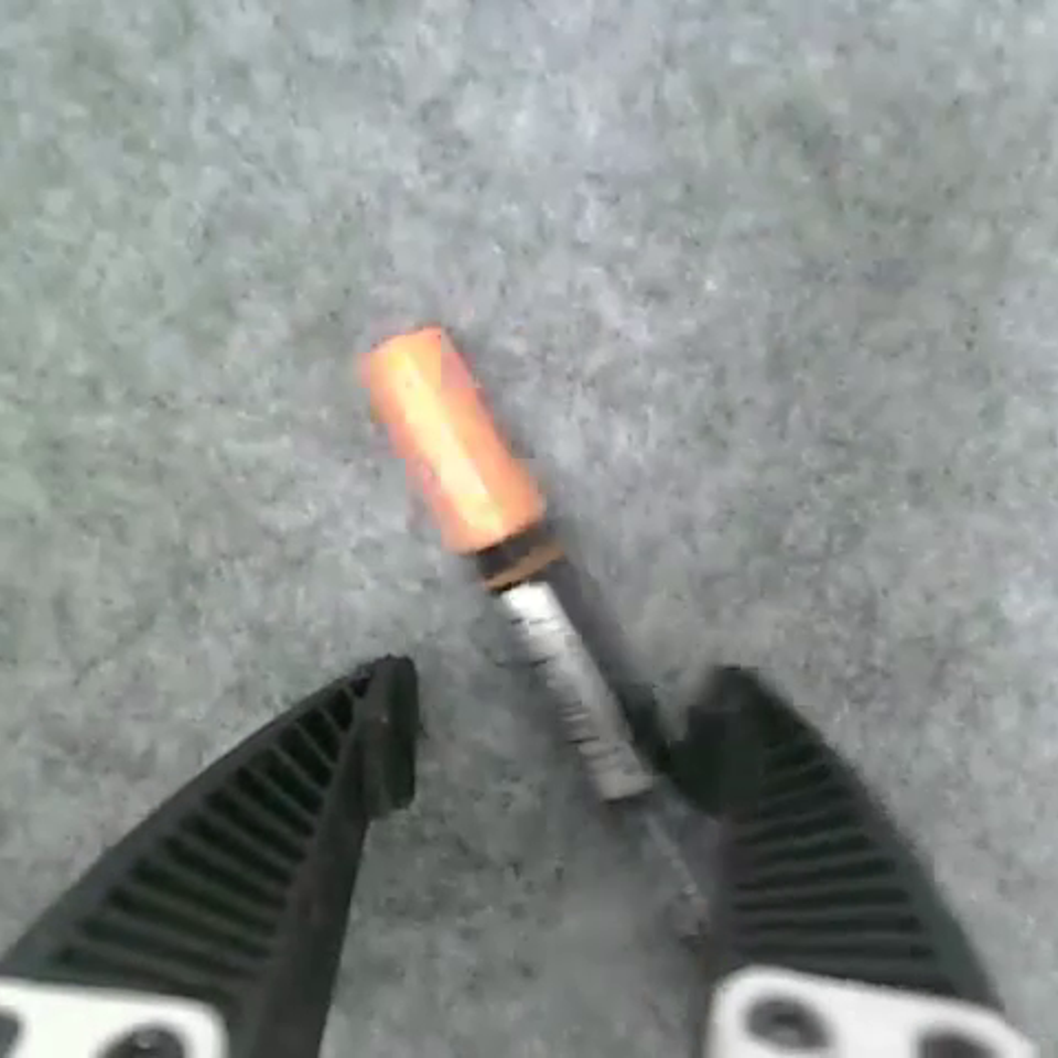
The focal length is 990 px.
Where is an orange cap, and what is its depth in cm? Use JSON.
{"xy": [483, 497], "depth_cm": 10.4}
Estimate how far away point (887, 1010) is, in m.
0.077
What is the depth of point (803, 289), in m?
0.112
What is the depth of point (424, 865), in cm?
10.6
